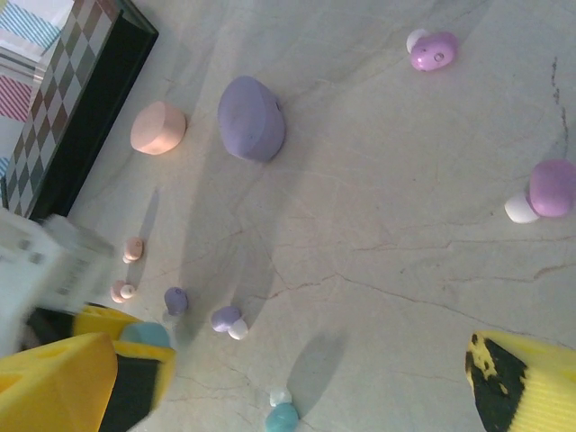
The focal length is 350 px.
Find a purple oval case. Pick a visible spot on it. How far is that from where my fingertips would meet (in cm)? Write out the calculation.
Where the fingertips would meet: pixel (289, 350), depth ~ 9.3 cm
Purple oval case: pixel (250, 119), depth ~ 22.3 cm
Forward = object depth - fingertip depth = 22.3 - 9.3 = 13.0 cm
Right of the fingertips ~ -2.2 cm
Down from the fingertips ~ -9.7 cm
Distance = sqrt(forward**2 + right**2 + down**2) = sqrt(13.0**2 + (-2.2)**2 + (-9.7)**2) = 16.4 cm
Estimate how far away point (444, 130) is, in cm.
17.0
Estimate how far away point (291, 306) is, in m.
0.212
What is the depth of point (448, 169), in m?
0.166
